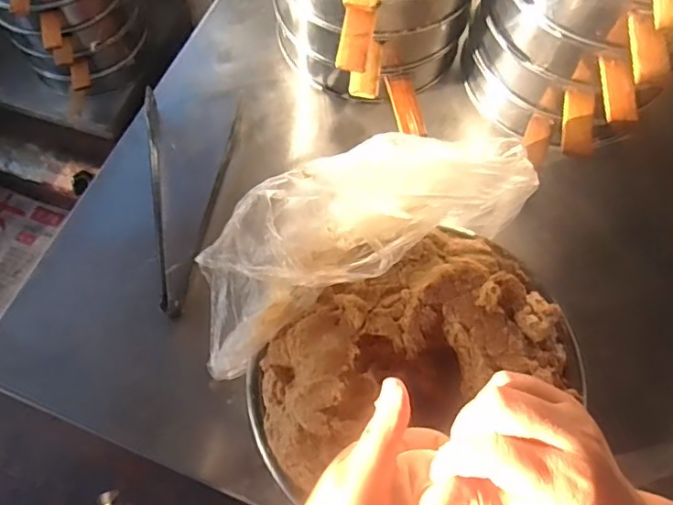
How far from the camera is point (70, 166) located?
4.283 ft

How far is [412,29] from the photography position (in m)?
0.628

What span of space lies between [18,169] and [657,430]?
137.1 centimetres

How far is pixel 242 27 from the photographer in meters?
0.760

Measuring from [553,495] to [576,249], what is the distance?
453 mm

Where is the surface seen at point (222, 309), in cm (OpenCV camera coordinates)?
(-9.4, 4.7, 48.1)

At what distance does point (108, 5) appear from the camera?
1.030 m

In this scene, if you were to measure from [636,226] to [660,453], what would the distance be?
256 millimetres

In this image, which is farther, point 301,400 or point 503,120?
point 503,120

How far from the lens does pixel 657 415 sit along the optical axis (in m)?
0.580

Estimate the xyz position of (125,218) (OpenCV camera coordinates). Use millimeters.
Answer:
(-257, -41, 714)

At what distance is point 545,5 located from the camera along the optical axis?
1.837 feet

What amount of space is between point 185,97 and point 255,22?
136 mm

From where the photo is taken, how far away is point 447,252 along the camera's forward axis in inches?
20.24

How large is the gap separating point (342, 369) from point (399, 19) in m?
0.376

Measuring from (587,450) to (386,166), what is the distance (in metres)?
0.276

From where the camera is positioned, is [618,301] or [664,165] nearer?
[618,301]

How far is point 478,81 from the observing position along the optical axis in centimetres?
71.8

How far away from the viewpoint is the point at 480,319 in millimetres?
485

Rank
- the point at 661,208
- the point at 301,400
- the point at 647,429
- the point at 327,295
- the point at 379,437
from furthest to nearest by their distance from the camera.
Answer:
the point at 661,208, the point at 647,429, the point at 327,295, the point at 301,400, the point at 379,437

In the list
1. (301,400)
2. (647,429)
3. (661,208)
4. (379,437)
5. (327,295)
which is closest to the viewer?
(379,437)

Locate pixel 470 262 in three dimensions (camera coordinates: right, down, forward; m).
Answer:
(0.116, 0.009, 0.501)
